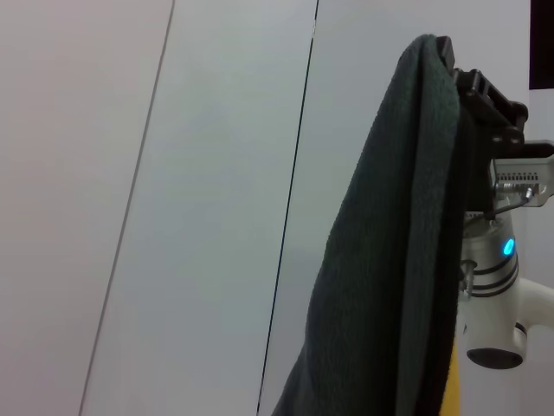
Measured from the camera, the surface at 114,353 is 58.6 cm away.
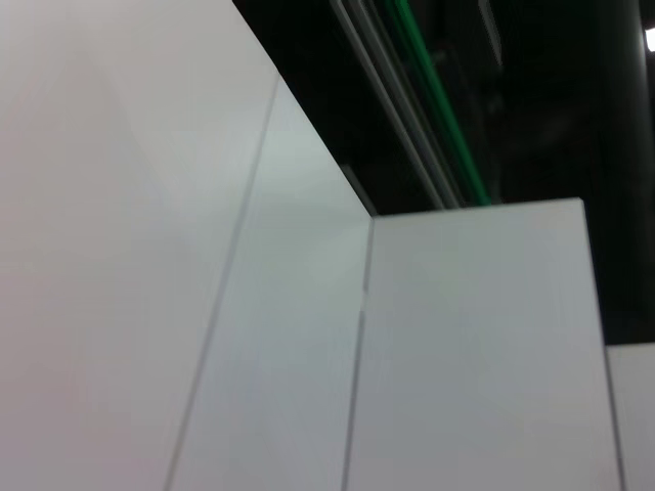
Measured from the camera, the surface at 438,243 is 113.2 cm away.
